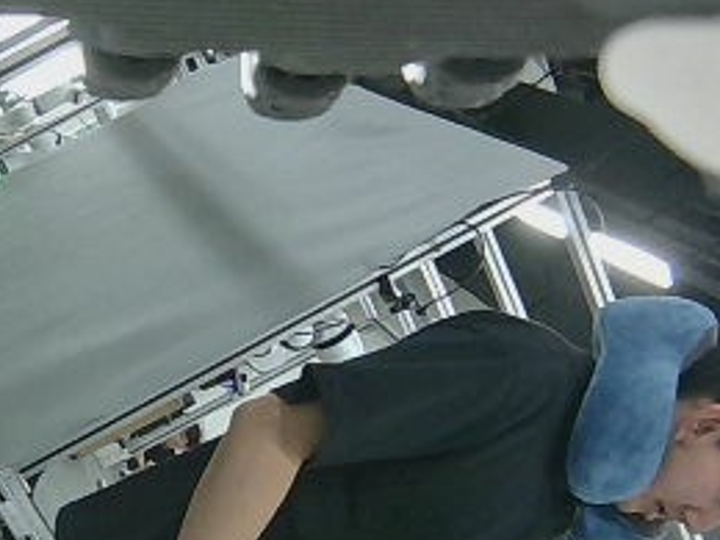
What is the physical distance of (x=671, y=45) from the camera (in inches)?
4.19

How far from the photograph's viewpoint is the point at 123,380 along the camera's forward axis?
8.145 ft

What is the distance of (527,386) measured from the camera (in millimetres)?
1510

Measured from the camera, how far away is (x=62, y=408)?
2.479 meters

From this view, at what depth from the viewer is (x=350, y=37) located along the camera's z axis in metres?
0.103

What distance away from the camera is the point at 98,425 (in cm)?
236.4
